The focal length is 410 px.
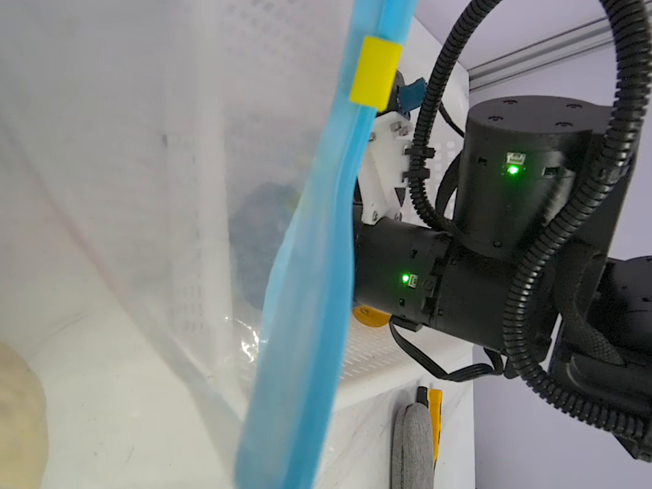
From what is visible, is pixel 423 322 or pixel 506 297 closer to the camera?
pixel 506 297

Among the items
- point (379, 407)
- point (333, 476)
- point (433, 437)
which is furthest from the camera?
point (433, 437)

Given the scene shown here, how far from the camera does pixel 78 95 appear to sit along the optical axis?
0.254 metres

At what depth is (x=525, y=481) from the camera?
72.9 centimetres

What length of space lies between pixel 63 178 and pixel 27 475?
6.34 inches

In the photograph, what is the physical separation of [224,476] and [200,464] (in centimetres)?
2.7

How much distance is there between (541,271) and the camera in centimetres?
21.1

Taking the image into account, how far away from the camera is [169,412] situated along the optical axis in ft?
0.916

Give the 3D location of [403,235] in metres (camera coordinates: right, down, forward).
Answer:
(0.045, -0.004, 0.260)

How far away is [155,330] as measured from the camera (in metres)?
0.277

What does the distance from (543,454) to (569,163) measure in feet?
2.266

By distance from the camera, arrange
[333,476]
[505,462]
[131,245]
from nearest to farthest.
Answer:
[131,245], [333,476], [505,462]

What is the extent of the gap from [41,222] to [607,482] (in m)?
0.821

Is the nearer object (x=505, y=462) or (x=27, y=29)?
(x=27, y=29)

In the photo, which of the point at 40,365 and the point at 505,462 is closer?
the point at 40,365

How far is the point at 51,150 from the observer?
0.238 meters

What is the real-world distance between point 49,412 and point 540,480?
0.774 m

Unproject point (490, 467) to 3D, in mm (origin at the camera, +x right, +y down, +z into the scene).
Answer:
(296, 382, 763)

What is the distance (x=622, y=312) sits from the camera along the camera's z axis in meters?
0.204

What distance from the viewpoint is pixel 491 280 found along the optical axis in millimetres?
228

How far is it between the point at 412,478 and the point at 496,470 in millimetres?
357

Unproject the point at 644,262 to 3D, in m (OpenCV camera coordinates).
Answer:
(0.165, 0.010, 0.235)

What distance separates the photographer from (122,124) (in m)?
0.274
